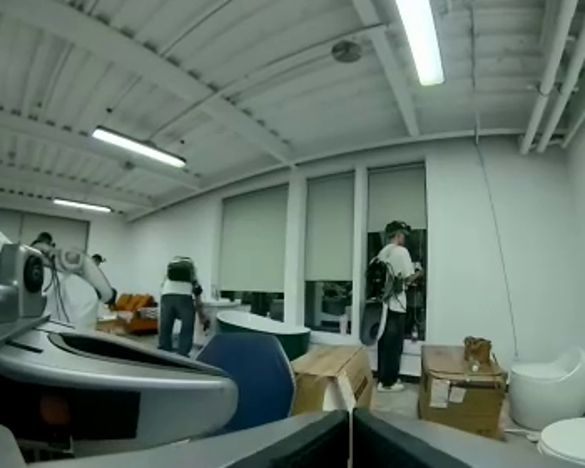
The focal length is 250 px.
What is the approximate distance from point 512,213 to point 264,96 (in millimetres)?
2867

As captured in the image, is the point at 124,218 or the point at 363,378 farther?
the point at 124,218

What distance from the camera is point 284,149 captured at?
353.2 cm

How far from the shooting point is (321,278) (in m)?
3.383

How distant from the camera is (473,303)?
2.072 metres

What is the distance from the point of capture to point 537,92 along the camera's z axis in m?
1.382

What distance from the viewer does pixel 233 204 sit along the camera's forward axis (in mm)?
4644

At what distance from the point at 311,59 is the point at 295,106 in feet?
2.252

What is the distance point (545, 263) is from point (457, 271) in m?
0.932

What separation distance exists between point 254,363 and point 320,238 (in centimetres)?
263.8

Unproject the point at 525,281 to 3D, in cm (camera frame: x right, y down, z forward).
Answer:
(225.2, 37.6, 179.2)

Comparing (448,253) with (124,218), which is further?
(124,218)

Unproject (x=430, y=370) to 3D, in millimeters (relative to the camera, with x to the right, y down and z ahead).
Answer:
(811, 809, 1220)

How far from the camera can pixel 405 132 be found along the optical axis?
9.053 ft

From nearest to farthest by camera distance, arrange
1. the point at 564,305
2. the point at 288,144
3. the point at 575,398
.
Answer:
the point at 575,398, the point at 564,305, the point at 288,144

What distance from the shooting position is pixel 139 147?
118.77 inches

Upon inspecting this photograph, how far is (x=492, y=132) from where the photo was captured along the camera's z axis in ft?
7.145
